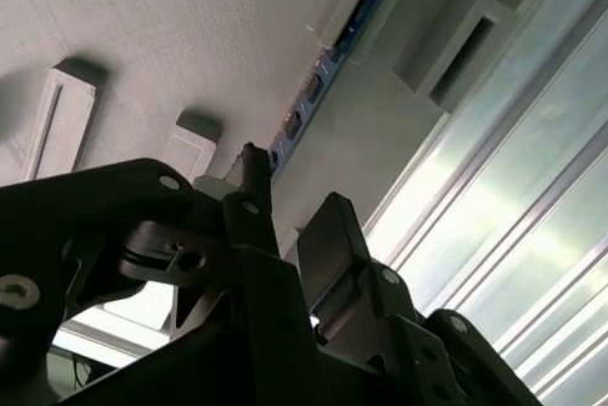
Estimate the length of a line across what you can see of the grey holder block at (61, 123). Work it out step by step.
Actual size ≈ 1.8 cm
Edge pixels: (37, 117), (88, 130)
Size in the image = sqrt((88 - 37)^2 + (130 - 117)^2) = 53 px
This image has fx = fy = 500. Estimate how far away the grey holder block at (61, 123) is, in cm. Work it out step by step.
Distance from the camera = focal length * actual size / size in the image = 500 * 1.8 / 53 = 17.0 cm
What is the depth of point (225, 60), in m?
0.180
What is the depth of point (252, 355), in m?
0.073
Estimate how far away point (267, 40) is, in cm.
17.6
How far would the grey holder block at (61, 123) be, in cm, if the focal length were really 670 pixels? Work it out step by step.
Distance from the camera = focal length * actual size / size in the image = 670 * 1.8 / 53 = 22.8 cm
